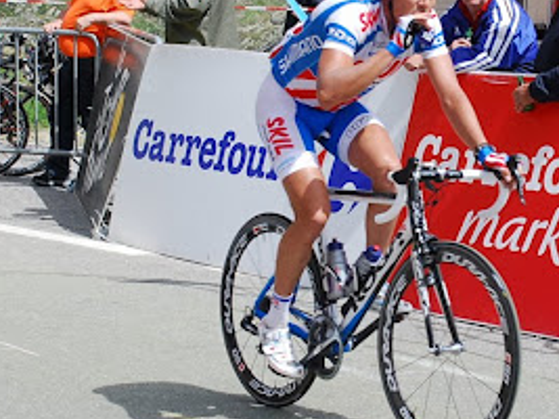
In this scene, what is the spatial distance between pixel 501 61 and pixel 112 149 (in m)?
3.43

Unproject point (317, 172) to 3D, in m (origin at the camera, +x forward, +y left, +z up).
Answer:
(6.12, -0.14, 0.14)

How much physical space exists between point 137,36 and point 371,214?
6.34 meters

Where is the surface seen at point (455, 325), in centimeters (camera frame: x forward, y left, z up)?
(560, -61, -40)

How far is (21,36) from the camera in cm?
1393

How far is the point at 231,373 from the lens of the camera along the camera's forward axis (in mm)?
7122

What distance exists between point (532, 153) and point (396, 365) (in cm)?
272

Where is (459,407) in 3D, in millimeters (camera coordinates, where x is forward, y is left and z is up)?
(5756, -636, -700)

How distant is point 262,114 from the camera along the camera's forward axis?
6.31 m

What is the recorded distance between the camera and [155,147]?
1083 centimetres

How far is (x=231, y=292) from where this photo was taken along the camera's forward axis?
6760mm

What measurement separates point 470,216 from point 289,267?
258 centimetres

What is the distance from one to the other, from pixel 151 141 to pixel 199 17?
1.45 meters

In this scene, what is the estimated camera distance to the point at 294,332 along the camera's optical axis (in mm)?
6323

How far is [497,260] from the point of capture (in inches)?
328

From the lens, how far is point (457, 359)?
571cm

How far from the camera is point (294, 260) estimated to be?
6.20m
